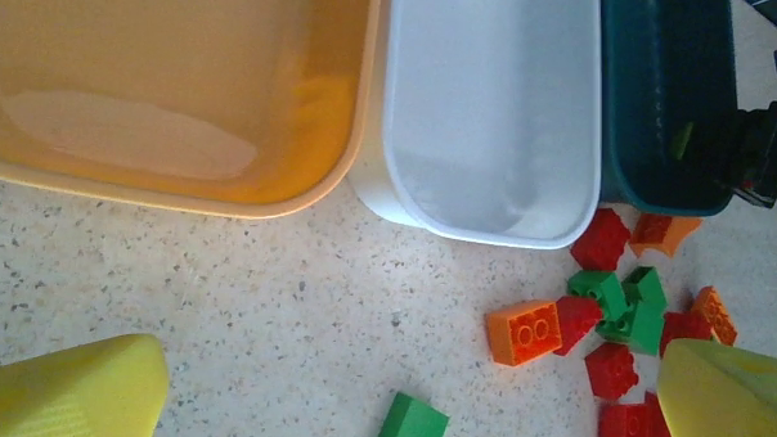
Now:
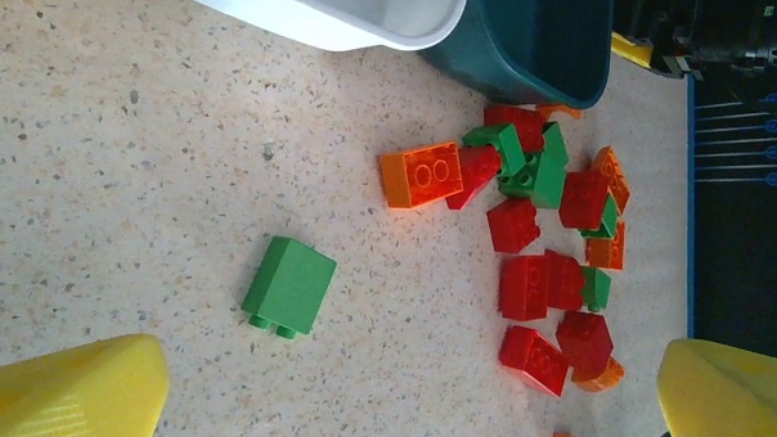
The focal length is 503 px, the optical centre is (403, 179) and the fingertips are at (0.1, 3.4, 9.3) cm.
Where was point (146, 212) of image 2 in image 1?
[304, 376]
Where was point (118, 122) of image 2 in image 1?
[290, 307]
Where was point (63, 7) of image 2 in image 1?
[261, 225]
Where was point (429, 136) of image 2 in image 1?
[530, 292]
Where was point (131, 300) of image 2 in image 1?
out of view
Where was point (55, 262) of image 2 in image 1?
[243, 419]
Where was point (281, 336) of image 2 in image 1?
out of view
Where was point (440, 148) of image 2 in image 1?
[541, 309]
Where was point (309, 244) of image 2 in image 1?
[426, 397]
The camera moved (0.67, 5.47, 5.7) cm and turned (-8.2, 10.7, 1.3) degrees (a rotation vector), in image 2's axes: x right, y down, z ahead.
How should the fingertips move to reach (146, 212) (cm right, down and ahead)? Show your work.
Same point in image 1: (304, 376)
Lens distortion: small
With the camera's turn undone = (304, 376) rotated by (8.2, -10.7, -1.3) degrees = (212, 308)
Disparity in y = 308 − 212 = 96 px
Pixels from centre = 308 − 179 = 129 px
Depth = (focal length × move down − pixels from centre × move ahead) / disparity = (503 × 5.47 − 129 × 5.7) / 96 = (2751.41 − 735.3) / 96 = 2016.11 / 96 = 21.0 cm
Right of the camera ≈ -10.9 cm
Down from the camera ≈ 1.4 cm
From the fingertips = (right, down, depth) − fingertips = (-10.9, 1.4, 21.0) − (0.1, 3.4, 9.3) = (-11.0, -2.0, 11.7) cm
Between the fingers? no
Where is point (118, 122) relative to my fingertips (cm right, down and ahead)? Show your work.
Same point in image 1: (290, 307)
Lens distortion: small
With the camera's turn undone = (290, 307) rotated by (8.2, -10.7, -1.3) degrees = (193, 241)
Disparity in y = 241 − 122 = 119 px
Pixels from centre = 241 − 179 = 62 px
Depth = (focal length × move down − pixels from centre × move ahead) / disparity = (503 × 5.47 − 62 × 5.7) / 119 = (2751.41 − 353.4) / 119 = 2398.01 / 119 = 20.2 cm
Right of the camera ≈ -11.6 cm
Down from the camera ≈ -2.3 cm
From the fingertips = (right, down, depth) − fingertips = (-11.6, -2.3, 20.2) − (0.1, 3.4, 9.3) = (-11.7, -5.7, 10.9) cm
Between the fingers? no
